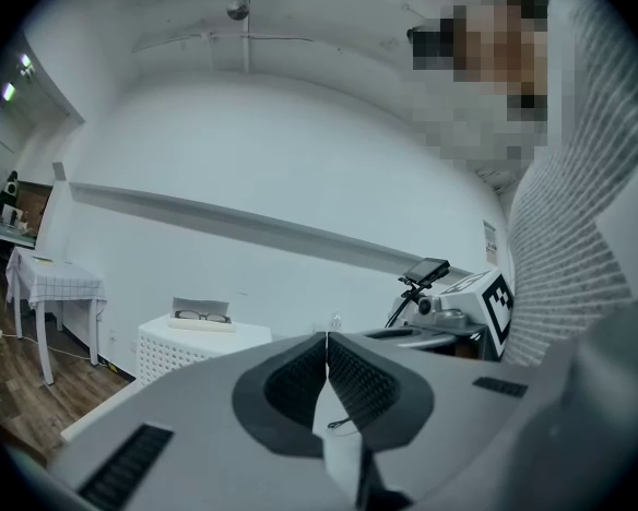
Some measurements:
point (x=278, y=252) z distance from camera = 43.6 in
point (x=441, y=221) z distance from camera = 53.5 in
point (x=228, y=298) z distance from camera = 39.8 in
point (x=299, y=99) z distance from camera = 46.7 in
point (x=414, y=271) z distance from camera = 16.6 in
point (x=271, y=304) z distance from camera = 42.1 in
